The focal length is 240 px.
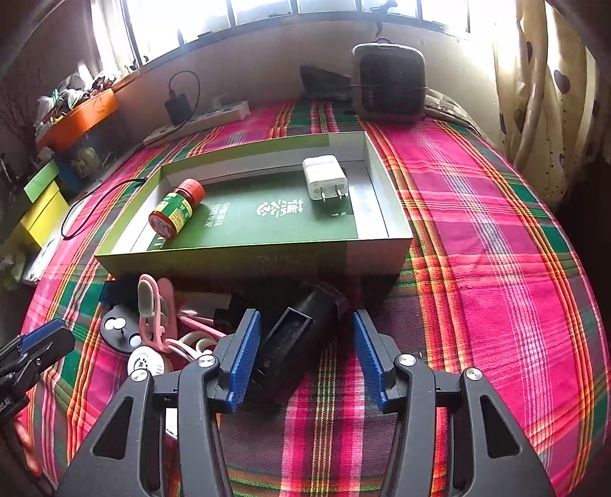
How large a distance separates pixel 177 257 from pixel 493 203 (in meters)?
0.281

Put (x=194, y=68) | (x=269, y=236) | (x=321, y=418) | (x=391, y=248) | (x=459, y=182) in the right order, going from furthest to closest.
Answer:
(x=194, y=68) > (x=459, y=182) > (x=269, y=236) > (x=391, y=248) > (x=321, y=418)

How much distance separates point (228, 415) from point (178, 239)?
15.1 centimetres

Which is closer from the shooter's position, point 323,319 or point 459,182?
point 323,319

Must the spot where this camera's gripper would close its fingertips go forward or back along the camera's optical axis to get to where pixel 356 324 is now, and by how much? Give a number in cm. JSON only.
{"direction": "back", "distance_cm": 2.0}

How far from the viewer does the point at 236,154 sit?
0.228 meters

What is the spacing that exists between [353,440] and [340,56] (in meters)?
0.591

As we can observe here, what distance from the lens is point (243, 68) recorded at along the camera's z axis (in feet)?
1.285

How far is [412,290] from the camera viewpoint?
0.136 meters

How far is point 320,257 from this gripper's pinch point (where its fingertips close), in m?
0.037

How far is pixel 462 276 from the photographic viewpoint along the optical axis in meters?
0.134

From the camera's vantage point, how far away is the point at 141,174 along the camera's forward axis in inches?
12.70

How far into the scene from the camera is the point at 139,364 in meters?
0.105

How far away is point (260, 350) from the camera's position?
0.348ft

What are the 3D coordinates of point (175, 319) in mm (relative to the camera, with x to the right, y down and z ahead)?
(-83, 40, 132)

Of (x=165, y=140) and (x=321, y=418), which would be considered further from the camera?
(x=165, y=140)

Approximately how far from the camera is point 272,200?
0.206 m

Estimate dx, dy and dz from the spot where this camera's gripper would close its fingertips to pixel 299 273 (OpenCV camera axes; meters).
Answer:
(-0.004, -0.026, 0.015)

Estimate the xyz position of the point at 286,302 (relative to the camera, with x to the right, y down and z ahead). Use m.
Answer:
(-0.010, 0.028, 0.143)

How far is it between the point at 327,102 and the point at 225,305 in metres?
0.451

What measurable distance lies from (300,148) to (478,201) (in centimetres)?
18.9

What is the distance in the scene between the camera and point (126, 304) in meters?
0.139

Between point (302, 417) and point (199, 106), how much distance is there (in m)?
0.623

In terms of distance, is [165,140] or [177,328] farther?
[165,140]

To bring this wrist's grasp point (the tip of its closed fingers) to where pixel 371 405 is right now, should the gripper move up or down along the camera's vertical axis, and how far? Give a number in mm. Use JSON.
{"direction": "down", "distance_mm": 39}

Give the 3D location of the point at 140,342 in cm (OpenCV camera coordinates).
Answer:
(-10.9, 5.7, 12.1)

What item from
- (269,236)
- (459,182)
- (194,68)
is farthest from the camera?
(194,68)
